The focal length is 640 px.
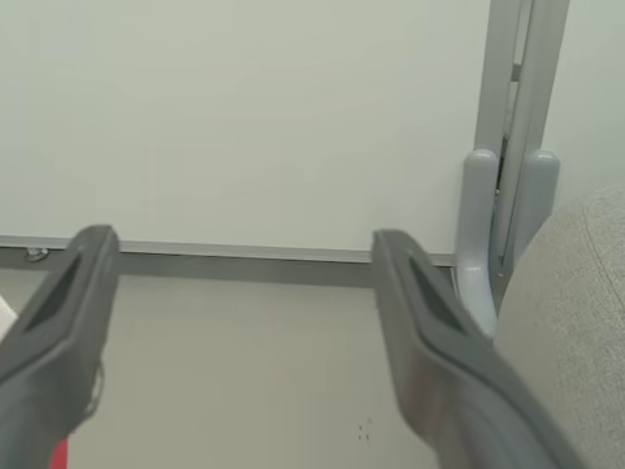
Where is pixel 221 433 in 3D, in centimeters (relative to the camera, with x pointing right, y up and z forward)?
(-10.6, -23.0, 74.9)

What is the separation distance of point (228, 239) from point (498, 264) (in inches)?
14.28

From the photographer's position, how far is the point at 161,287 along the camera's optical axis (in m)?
0.968

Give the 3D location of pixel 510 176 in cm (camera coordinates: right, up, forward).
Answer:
(24.0, 7.3, 82.5)

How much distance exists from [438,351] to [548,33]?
73.0 cm

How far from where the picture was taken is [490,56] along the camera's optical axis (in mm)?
751

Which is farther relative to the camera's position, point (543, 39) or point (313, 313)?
point (313, 313)

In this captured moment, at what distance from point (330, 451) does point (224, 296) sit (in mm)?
304

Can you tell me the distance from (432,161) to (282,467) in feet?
1.330

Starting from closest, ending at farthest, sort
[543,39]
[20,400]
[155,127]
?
[20,400]
[543,39]
[155,127]

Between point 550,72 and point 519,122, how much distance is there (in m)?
0.068

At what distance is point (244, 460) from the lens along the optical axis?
0.720 meters

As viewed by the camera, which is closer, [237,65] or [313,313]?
[237,65]

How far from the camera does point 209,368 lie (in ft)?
2.733

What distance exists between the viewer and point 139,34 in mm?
757

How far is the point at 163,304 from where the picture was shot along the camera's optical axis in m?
0.936

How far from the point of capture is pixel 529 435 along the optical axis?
7.5 cm

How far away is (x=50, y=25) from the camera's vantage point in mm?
756

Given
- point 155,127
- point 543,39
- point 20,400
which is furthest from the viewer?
point 155,127

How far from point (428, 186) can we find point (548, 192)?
0.141 meters

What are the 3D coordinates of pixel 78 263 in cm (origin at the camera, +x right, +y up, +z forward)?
(-3.7, -0.5, 9.7)

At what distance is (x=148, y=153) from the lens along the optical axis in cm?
85.0
